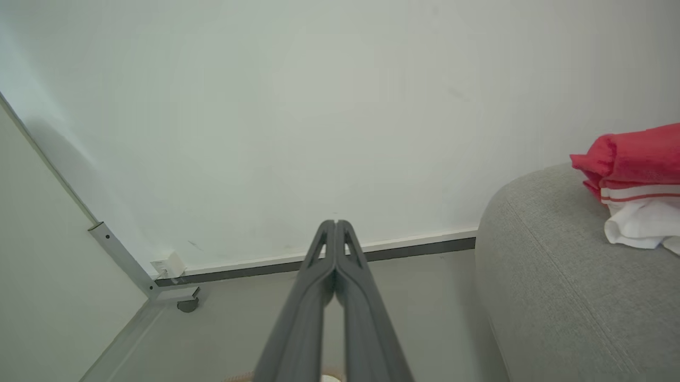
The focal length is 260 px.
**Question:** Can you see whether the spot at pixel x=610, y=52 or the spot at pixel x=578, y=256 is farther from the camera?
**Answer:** The spot at pixel x=610, y=52 is further away.

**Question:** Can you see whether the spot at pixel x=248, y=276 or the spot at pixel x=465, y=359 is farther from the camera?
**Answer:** The spot at pixel x=248, y=276 is further away.

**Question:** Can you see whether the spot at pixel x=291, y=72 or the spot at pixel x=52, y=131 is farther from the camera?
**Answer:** The spot at pixel x=52, y=131 is further away.

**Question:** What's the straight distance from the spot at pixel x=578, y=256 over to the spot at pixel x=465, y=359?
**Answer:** Approximately 33.3 centimetres.

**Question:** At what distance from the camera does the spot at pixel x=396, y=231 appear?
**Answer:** Somewhere near 71.3 centimetres.

